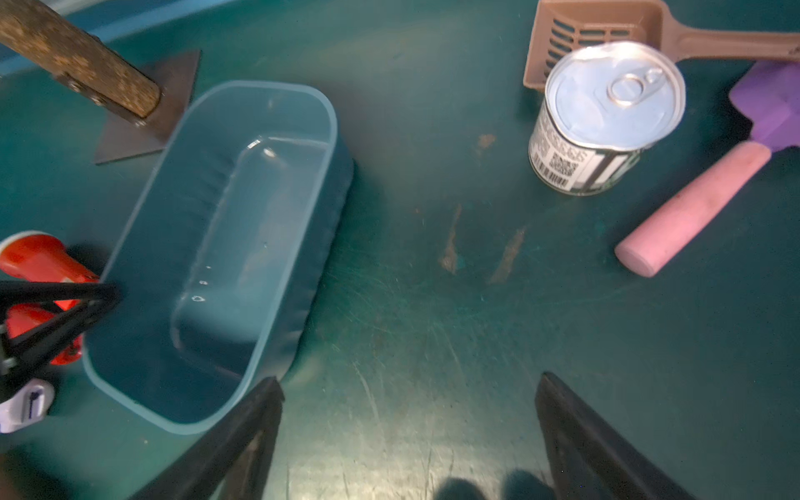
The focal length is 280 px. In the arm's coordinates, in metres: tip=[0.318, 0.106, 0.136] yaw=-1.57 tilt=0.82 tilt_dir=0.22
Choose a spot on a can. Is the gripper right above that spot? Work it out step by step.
Can: pixel (615, 87)
Spot straight below the gripper: (438, 367)
Offset right in the image ≈ 0.126 m
Offset up in the image ≈ 0.162 m
Image right, in the arm's axes = (cos(yaw), sin(yaw)) = (cos(-1.57), sin(-1.57)) = (0.001, -1.000)
Image up, in the arm's axes = (-sin(yaw), cos(yaw)) = (1.000, 0.001)
Move = offset right · image right + offset up · image up = 0.126 · (0.001, -1.000) + 0.162 · (1.000, 0.001) = (0.162, -0.126) m
Target = tip + move = (0.318, 0.106) + (0.162, -0.126) = (0.480, -0.020) m
Length of the move = √(0.162² + (-0.126)²) = 0.205 m
Lined up (within 0.02 m)? 0.205 ≥ 0.02, so no
